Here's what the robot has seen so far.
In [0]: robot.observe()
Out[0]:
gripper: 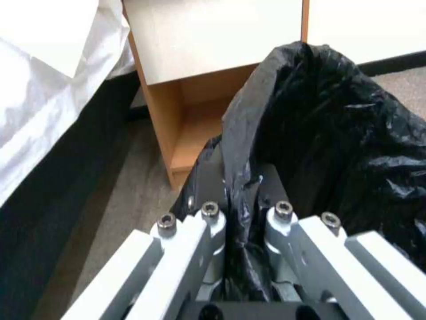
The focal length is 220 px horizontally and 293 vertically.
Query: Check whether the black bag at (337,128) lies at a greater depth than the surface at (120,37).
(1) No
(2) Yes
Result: 1
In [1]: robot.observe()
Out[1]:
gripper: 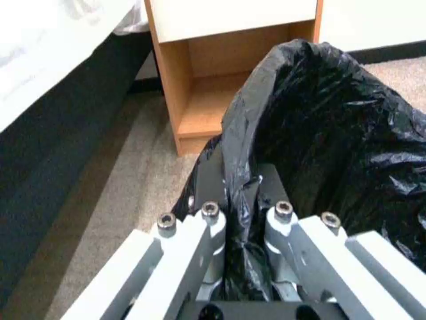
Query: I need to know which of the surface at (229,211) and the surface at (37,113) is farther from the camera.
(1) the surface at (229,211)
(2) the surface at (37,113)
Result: 2
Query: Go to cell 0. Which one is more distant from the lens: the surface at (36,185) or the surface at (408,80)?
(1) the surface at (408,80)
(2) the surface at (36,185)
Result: 1
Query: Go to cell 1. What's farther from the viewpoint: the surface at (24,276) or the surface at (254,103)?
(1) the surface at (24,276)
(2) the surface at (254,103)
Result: 1
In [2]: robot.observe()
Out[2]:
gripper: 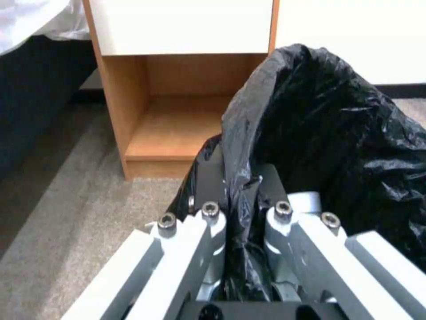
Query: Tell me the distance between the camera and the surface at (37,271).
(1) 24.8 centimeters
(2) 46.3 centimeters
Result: 2
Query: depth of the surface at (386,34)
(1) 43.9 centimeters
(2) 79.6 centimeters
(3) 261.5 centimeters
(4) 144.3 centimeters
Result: 2
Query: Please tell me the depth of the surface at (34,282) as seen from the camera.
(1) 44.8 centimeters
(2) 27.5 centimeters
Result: 1
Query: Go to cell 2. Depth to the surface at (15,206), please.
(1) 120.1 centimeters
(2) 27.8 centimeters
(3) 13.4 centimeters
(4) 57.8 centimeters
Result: 4
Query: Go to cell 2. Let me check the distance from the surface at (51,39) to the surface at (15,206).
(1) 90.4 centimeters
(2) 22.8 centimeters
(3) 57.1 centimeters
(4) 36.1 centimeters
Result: 4
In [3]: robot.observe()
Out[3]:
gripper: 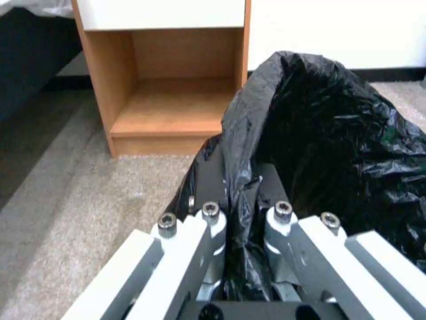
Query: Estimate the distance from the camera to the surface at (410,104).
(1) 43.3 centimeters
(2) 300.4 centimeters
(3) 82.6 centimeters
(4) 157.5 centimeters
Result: 3
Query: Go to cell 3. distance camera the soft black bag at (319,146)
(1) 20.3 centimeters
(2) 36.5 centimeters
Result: 1
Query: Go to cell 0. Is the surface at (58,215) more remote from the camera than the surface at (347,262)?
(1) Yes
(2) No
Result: 1
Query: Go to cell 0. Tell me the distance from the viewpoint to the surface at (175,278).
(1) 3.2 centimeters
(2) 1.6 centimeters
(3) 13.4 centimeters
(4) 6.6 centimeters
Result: 4
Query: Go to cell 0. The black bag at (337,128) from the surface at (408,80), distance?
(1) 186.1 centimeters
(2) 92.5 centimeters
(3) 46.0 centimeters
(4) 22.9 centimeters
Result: 2
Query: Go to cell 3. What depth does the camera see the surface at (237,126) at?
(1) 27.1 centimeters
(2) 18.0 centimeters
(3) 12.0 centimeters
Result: 3
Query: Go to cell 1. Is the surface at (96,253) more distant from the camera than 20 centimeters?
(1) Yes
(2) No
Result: 1
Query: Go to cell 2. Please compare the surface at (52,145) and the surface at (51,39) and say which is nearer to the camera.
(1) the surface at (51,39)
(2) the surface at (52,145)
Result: 1
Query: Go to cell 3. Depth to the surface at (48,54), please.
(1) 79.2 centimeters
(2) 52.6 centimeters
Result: 2
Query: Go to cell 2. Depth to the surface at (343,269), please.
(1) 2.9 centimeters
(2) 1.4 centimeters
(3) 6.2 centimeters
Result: 3
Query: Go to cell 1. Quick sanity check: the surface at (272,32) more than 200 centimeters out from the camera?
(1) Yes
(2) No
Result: 2
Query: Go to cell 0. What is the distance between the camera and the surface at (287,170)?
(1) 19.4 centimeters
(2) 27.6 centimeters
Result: 1
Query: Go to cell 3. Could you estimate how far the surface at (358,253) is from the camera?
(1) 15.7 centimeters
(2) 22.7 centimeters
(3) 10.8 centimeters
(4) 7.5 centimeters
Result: 4
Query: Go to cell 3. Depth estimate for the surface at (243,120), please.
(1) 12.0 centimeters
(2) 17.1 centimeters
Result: 1
